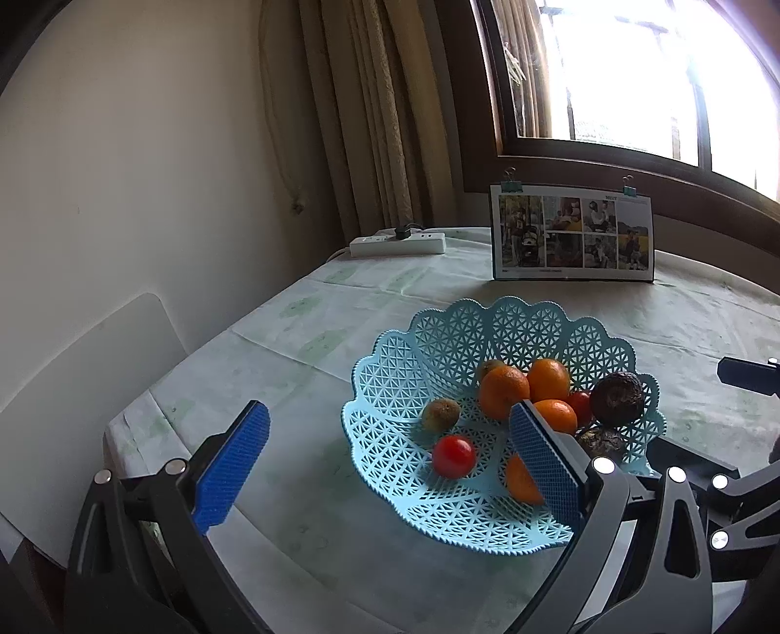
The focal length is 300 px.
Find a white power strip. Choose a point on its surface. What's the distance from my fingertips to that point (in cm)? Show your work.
Where the fingertips would meet: pixel (386, 397), depth: about 13.1 cm
White power strip: pixel (426, 243), depth: about 55.0 cm
Ahead = object depth - fingertip depth = 55.0 - 13.1 = 41.9 cm
Right of the fingertips: about 7.5 cm
Down from the fingertips: about -17.9 cm
Total distance = sqrt(ahead^2 + right^2 + down^2) = sqrt(41.9^2 + 7.5^2 + (-17.9)^2) = 46.2 cm
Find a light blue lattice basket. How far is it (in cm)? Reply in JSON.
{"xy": [420, 364], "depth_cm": 25.0}
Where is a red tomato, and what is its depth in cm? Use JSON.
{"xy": [453, 452], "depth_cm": 17.3}
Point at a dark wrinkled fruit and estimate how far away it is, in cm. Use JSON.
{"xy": [615, 397], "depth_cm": 15.0}
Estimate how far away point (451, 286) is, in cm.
42.5
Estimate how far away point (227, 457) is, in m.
0.075
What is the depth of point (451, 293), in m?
0.409
